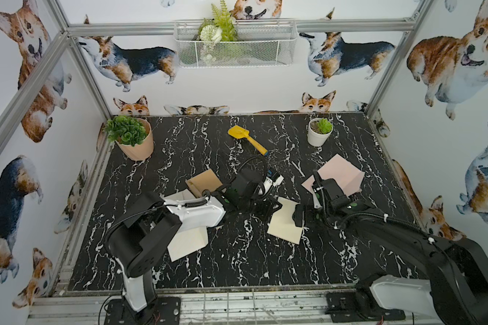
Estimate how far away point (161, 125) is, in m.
1.21
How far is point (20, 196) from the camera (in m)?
0.72
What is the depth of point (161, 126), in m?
1.21
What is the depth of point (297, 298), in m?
0.78
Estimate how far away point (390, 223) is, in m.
0.56
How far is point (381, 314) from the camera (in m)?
0.69
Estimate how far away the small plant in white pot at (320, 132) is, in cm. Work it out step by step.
Edge pixels: (320, 117), (320, 146)
Actual size ≈ 12.1 cm
Apparent size = 146 - 117 = 29 px
Focal length ≈ 270 px
Depth = focal length · actual size / apparent size = 270 · 12.1 / 29 = 112.7 cm
